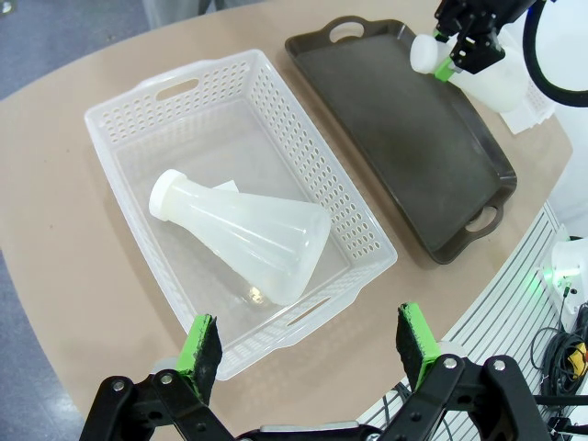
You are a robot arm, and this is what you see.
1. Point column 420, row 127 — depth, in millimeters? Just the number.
491
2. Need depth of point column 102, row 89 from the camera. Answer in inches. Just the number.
14.2
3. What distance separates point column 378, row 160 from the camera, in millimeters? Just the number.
447
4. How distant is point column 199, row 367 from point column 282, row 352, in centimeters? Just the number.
26.1
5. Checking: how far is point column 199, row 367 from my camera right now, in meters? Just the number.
0.103
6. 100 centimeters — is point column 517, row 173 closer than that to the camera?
Yes.
